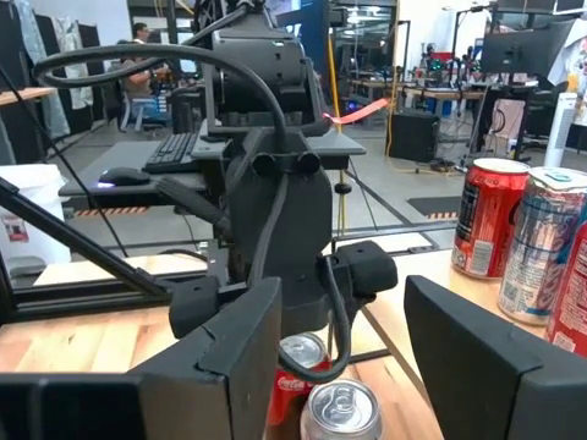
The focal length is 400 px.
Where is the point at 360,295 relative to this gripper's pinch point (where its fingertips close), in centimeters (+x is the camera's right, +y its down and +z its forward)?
(3.9, 4.2, 21.2)

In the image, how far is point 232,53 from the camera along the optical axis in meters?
0.270

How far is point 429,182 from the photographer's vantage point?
3.861 m

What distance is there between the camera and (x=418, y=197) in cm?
347.8

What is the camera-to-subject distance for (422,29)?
503.6cm

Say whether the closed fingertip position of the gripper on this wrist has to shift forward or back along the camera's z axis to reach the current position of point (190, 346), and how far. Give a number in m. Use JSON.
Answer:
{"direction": "back", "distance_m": 0.042}

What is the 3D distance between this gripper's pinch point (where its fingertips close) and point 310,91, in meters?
0.207

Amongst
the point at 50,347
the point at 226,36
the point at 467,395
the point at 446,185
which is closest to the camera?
the point at 467,395

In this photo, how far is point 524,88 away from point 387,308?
3.939 metres

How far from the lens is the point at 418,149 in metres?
4.426

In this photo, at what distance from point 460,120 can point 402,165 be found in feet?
3.576

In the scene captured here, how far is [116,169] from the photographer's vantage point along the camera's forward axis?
102.2 cm

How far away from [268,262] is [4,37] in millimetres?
4477

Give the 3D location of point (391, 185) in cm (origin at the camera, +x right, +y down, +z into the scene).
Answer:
(94.6, -33.3, 376.9)

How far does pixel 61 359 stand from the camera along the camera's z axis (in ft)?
1.714

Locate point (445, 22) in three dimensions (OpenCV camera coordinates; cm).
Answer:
(192.9, -249.7, 491.8)

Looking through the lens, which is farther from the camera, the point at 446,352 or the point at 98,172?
the point at 98,172

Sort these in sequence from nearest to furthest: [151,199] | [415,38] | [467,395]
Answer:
[467,395], [151,199], [415,38]

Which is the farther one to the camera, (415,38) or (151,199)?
(415,38)

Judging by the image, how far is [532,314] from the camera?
1.150 ft

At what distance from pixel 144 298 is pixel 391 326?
0.420 m

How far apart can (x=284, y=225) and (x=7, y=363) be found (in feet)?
1.615

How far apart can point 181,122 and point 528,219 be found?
9.797 feet

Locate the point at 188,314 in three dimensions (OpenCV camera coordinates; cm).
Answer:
(-8.0, 7.3, 30.7)

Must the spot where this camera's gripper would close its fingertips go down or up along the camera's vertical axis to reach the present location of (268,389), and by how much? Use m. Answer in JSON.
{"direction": "down", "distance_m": 0.018}

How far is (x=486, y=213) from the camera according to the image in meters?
0.389

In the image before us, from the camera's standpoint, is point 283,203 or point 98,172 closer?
point 283,203
